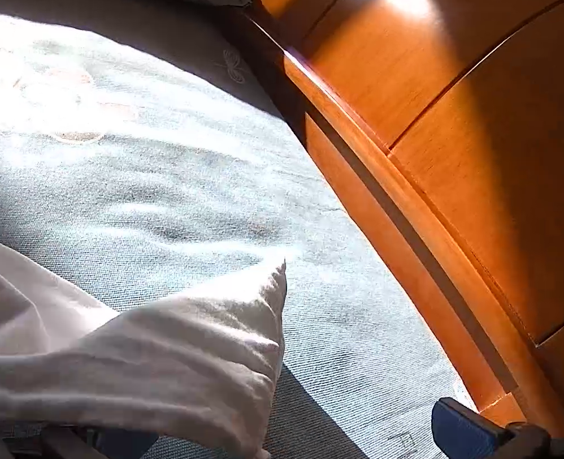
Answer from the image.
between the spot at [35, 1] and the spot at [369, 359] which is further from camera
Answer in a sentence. In this photo, of the spot at [35, 1] and the spot at [369, 359], the more distant one is the spot at [35, 1].
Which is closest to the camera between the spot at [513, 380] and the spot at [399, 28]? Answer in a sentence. Between the spot at [399, 28] and the spot at [513, 380], the nearer to the camera turns out to be the spot at [513, 380].
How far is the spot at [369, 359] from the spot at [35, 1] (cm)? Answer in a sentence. The spot at [369, 359] and the spot at [35, 1] are 58.8 cm apart.
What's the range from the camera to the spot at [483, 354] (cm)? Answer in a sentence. Judging by eye, the spot at [483, 354] is 33.8 cm from the camera.
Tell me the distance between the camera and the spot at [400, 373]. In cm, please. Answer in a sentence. Looking through the camera, the spot at [400, 373] is about 29.6 cm away.
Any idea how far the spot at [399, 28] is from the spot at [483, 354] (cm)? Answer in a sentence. The distance of the spot at [399, 28] from the spot at [483, 354] is about 39.3 cm.
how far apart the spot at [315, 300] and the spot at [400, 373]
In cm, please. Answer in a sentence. The real-world distance between the spot at [315, 300] and the spot at [400, 373] is approximately 8.6 cm.
